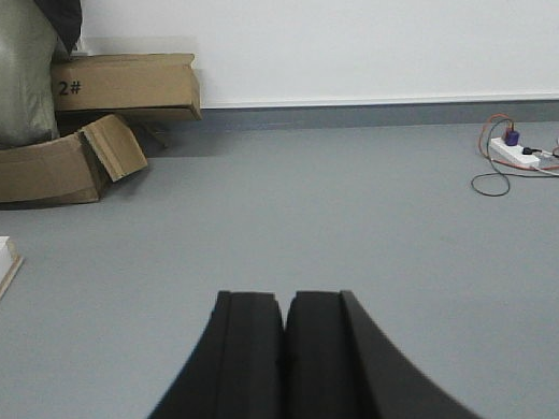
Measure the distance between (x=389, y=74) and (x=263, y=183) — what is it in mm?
745

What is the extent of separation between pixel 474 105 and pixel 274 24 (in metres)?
0.928

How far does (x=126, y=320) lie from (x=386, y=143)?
128.6cm

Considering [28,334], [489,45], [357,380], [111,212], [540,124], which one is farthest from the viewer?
[540,124]

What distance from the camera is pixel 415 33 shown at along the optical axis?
2.112 meters

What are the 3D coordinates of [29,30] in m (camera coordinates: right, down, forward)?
(-0.812, -0.584, 1.735)

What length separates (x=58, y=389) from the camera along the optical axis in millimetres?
1226

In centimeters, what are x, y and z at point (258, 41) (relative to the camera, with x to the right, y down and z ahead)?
(-8.4, -67.7, 212.1)

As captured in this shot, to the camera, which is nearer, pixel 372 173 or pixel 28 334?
pixel 28 334

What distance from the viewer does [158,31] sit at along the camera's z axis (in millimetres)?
2091

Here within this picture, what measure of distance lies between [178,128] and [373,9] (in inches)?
37.35

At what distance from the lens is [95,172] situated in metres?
1.857

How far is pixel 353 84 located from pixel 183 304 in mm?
1255

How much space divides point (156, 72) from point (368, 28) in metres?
0.846

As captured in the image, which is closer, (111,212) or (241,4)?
(111,212)

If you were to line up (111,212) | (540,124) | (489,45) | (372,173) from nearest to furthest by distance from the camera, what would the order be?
(111,212), (372,173), (489,45), (540,124)

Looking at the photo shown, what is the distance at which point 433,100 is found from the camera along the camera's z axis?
7.459 feet

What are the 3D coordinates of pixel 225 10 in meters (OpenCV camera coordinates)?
(-0.210, -0.774, 2.046)

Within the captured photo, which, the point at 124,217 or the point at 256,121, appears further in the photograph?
the point at 256,121

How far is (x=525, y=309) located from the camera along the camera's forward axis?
1396mm

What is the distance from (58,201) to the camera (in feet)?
6.112

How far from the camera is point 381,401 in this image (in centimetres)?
8.5

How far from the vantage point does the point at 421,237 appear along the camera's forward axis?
1658 mm
